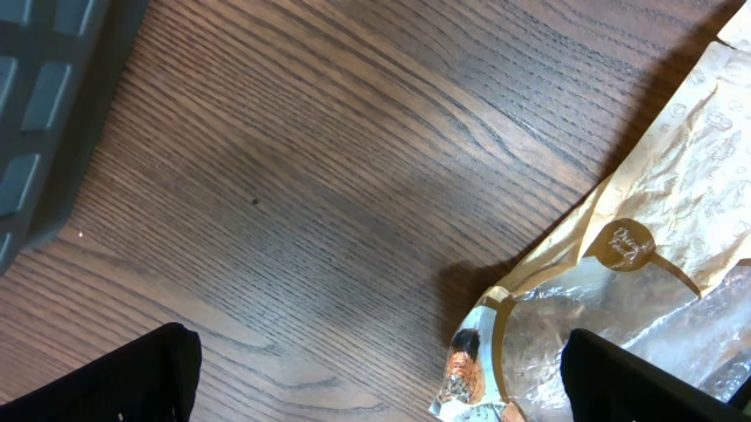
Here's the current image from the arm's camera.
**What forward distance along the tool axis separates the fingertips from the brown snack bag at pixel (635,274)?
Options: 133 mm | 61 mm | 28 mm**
61 mm

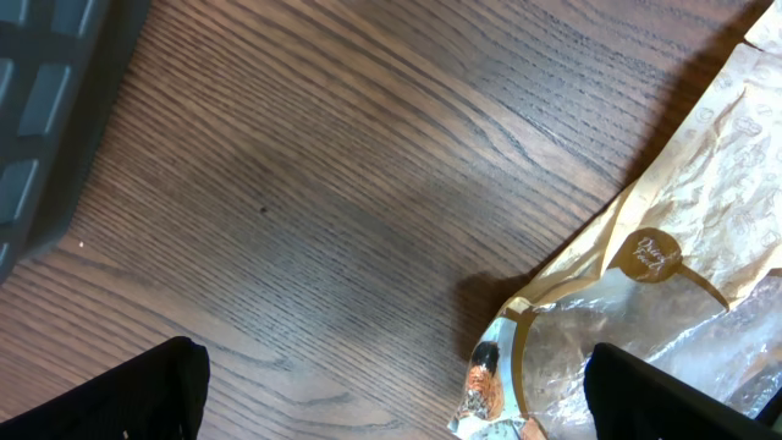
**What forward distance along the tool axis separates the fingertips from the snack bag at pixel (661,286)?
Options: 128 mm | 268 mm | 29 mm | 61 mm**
61 mm

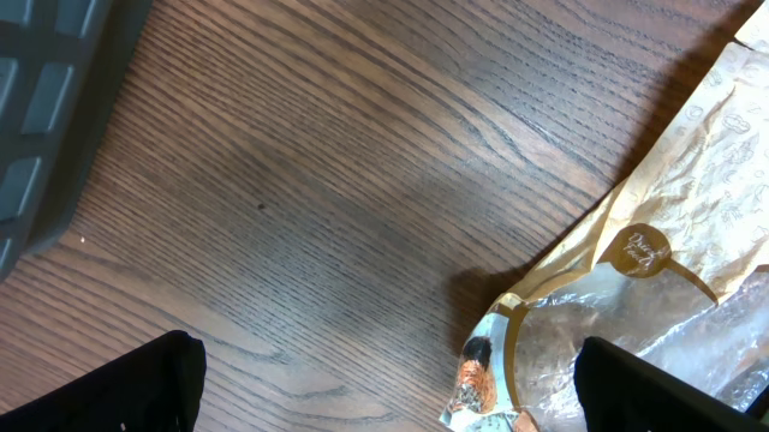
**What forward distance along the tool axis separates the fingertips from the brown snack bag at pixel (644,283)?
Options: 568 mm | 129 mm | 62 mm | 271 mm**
62 mm

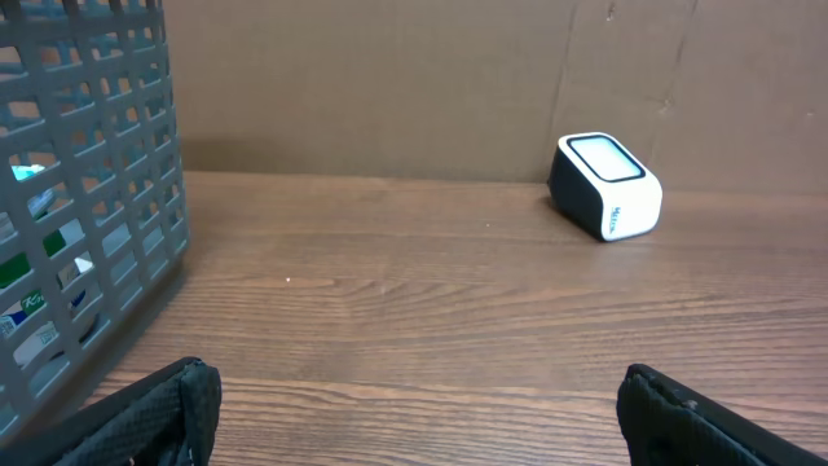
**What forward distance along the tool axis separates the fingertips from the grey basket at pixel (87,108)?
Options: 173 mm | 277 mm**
173 mm

